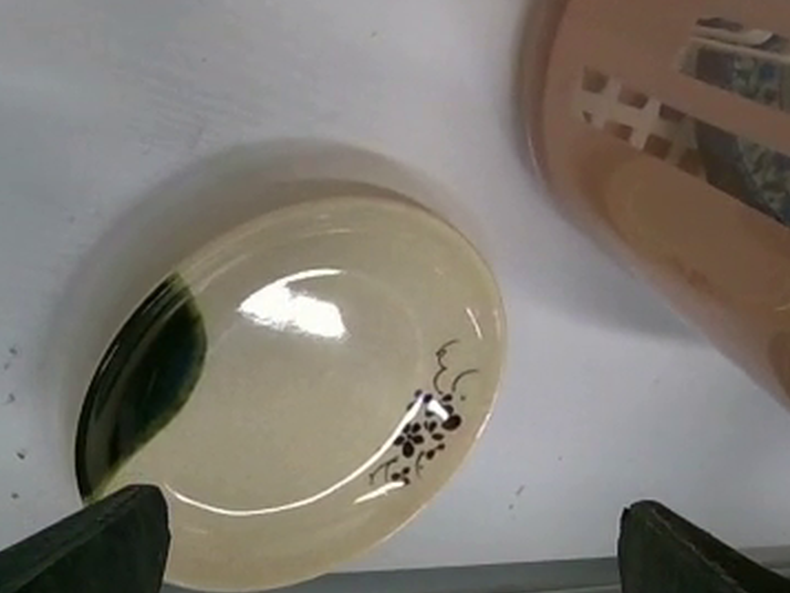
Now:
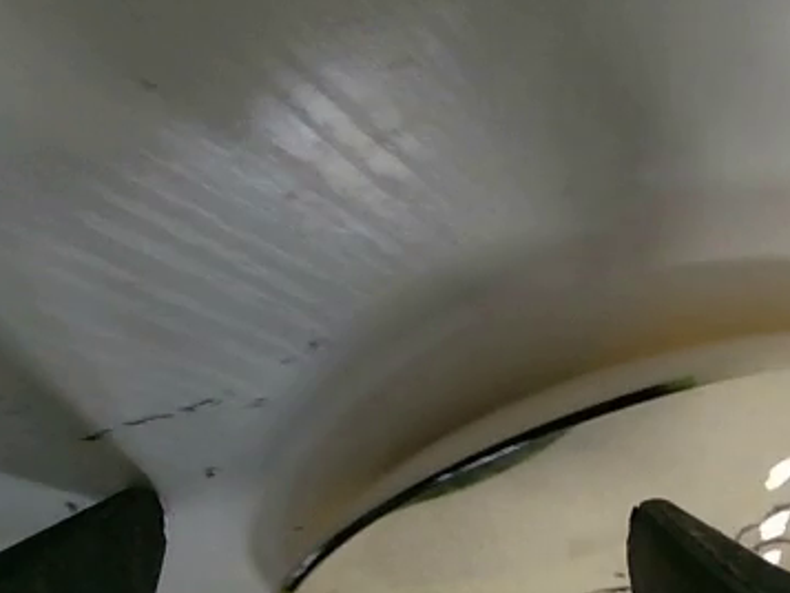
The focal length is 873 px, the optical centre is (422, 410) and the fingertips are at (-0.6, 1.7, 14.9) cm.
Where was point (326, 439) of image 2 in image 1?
[70, 408]
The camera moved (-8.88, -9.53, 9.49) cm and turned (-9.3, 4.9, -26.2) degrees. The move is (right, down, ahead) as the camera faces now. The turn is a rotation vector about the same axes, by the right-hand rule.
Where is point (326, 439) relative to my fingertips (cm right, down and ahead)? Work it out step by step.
In image 1: (70, 408)
Lens distortion: small
Corrected for the turn = (70, 408) rotated by (9.3, -4.9, 26.2) degrees = (44, 82)
Shift in y = 82 - 439 = -357 px
Pixels from centre = 82 - 410 = -328 px
Depth = (focal length · move down - pixels from centre · move ahead) / shift = (873 · (-9.53) - (-328) · 9.49) / (-357) = (-8319.69 - (-3112.72)) / (-357) = -5206.97 / (-357) = 14.6 cm
Right of the camera = (x - centre x) · depth / focal length = (326 - 422) · 14.6 / 873 = -1.6 cm
Down from the camera = (y - centre y) · depth / focal length = (439 - 410) · 14.6 / 873 = 0.5 cm
Offset = (right, down, depth) - fingertips = (-1.6, 0.5, 14.6) - (-0.6, 1.7, 14.9) = (-1.0, -1.2, -0.3) cm
If I closed now, would that point be between the fingertips? maybe
